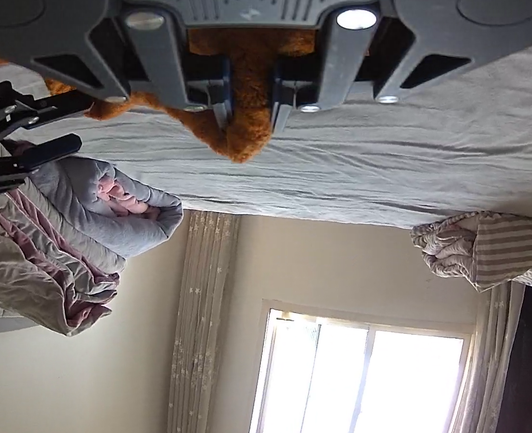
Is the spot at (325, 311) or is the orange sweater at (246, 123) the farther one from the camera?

The spot at (325, 311)

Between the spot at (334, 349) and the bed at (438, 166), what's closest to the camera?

The bed at (438, 166)

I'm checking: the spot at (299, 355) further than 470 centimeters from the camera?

No

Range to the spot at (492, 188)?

54 centimeters

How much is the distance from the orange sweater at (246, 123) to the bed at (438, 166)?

46 centimeters

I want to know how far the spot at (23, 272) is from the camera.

68 centimeters

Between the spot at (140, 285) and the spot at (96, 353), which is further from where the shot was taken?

The spot at (140, 285)

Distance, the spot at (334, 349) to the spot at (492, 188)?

194 centimeters

